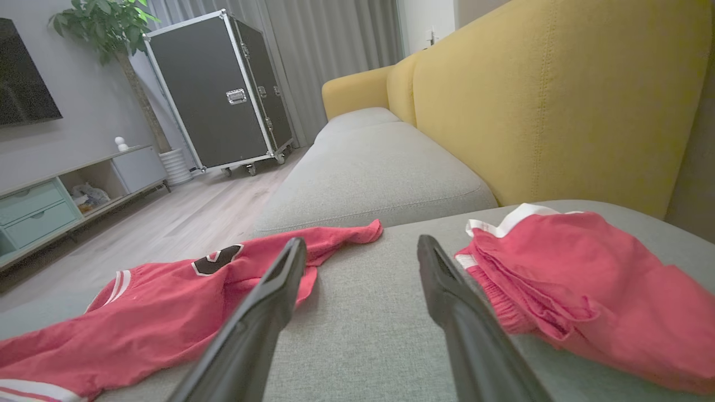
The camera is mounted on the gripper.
Operator: What's the range from the camera to the surface at <82, 110>? Reply in plain English.
Robot: Estimated at 2.30 m.
Operator: Depth check: is the surface at <343, 94> in front of the surface at <516, 244> from the camera's point of view? Answer yes or no.
Robot: no
Operator: Find the distance between the surface at <232, 66> and the surface at <516, 244>. Reply in plain English.
Robot: About 2.62 m, straight-line.
Operator: If you measured from the camera, would the surface at <422, 15> or the surface at <109, 311> be closer? Reply in plain English.
Robot: The surface at <109, 311> is nearer.
